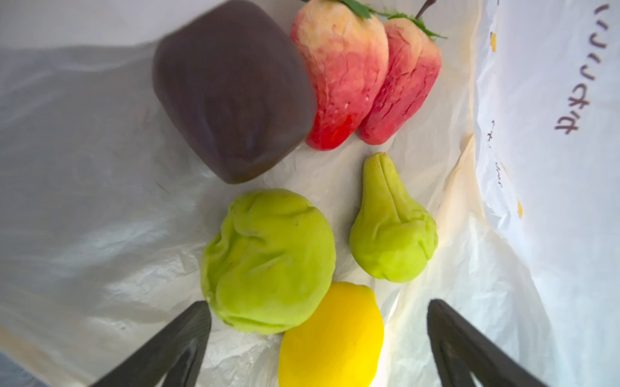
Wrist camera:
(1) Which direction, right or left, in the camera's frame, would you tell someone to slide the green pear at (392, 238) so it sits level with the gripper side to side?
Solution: left
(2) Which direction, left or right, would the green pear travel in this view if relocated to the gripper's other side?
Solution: left
